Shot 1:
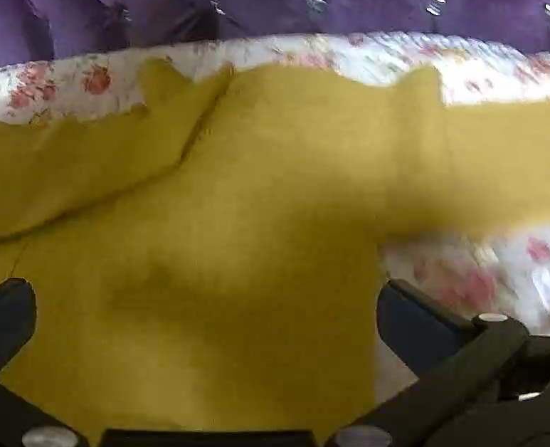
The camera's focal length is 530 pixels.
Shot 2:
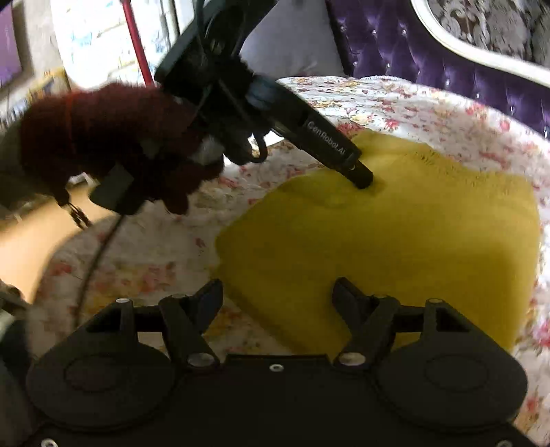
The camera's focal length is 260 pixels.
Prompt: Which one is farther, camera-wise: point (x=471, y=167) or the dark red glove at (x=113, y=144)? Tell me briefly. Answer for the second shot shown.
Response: Point (x=471, y=167).

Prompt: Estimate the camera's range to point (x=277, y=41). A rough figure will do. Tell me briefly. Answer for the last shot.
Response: Close to 20 inches.

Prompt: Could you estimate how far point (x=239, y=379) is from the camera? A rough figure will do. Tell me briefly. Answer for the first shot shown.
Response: About 8 inches from the camera.

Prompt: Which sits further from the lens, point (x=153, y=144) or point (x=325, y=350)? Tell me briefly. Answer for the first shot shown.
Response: Looks like point (x=153, y=144).

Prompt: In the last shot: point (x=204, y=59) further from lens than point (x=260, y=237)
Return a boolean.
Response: false

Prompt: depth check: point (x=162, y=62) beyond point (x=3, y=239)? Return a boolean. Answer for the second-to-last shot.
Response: true

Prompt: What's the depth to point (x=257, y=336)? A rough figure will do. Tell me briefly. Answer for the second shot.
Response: The camera is 5 inches from point (x=257, y=336).

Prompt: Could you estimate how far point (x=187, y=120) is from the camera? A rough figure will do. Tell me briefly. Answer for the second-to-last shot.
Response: Roughly 14 inches from the viewpoint.

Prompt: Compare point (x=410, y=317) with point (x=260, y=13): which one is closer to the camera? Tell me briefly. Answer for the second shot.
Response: Closer: point (x=410, y=317)

